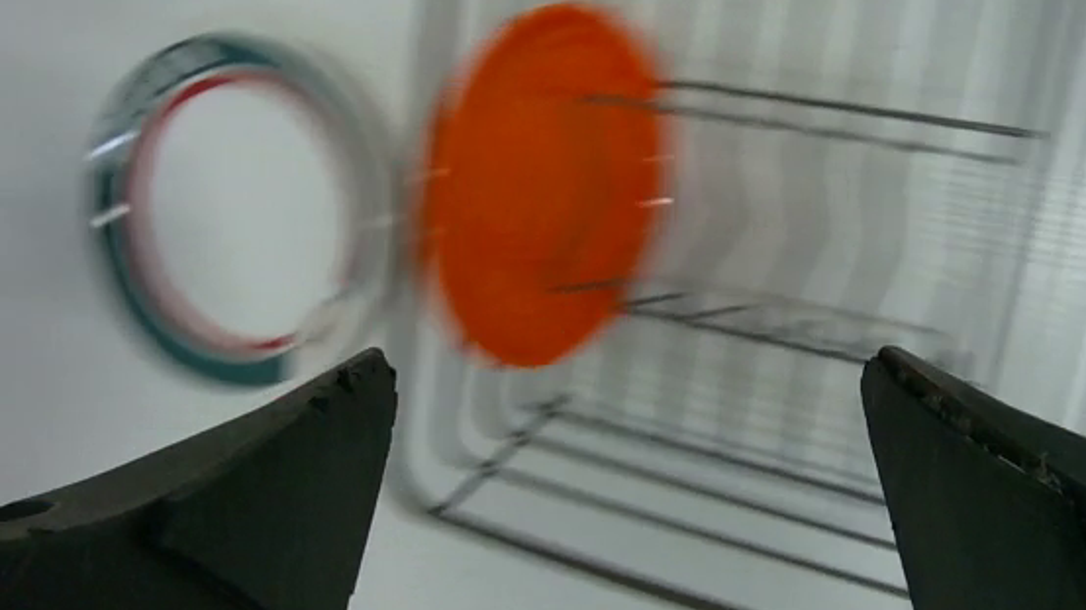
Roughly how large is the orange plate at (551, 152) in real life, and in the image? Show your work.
Actual span ≈ 14.0 cm
Edge pixels: (512, 365), (576, 4)
Apparent span = √((576 − 512)² + (365 − 4)²) = 367 px
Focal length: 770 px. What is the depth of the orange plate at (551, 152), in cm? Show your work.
Distance = focal length × actual span ÷ apparent span = 770 × 14.0 ÷ 367 = 29.4 cm
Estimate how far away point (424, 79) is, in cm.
41.2
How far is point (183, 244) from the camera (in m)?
0.452
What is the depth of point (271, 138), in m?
0.428
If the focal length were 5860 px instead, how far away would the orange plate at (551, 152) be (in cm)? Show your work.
Distance = focal length × actual span ÷ apparent span = 5860 × 14.0 ÷ 367 = 223.5 cm
